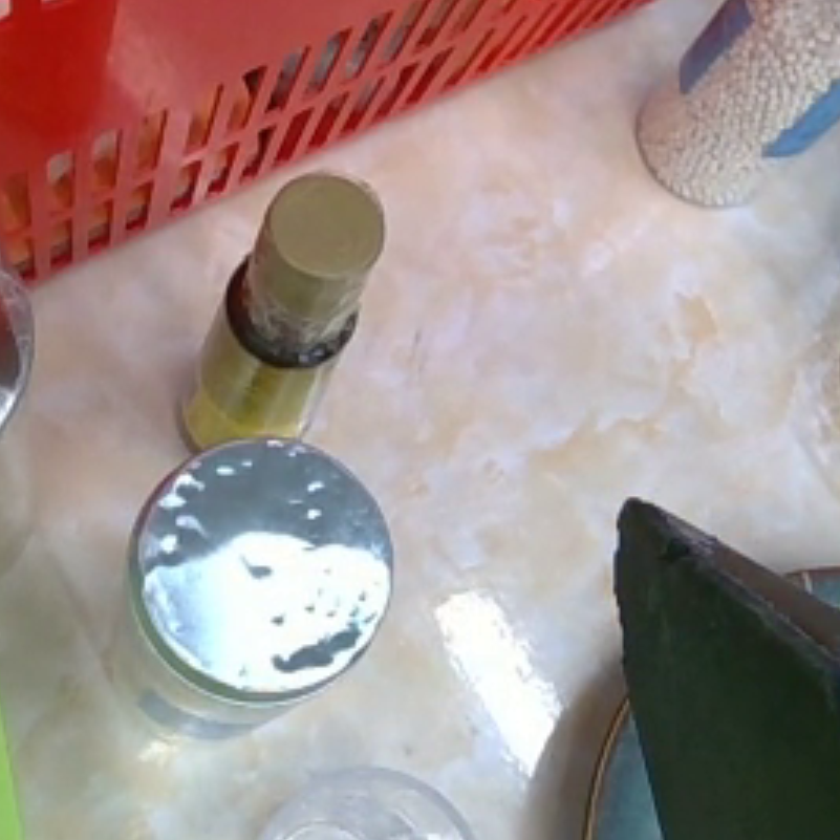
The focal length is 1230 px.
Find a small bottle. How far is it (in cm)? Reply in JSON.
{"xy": [284, 319], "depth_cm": 31.0}
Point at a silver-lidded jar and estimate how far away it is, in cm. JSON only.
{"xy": [265, 545], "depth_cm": 26.6}
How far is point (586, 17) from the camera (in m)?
0.476
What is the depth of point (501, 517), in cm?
43.5
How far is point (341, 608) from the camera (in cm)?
26.5
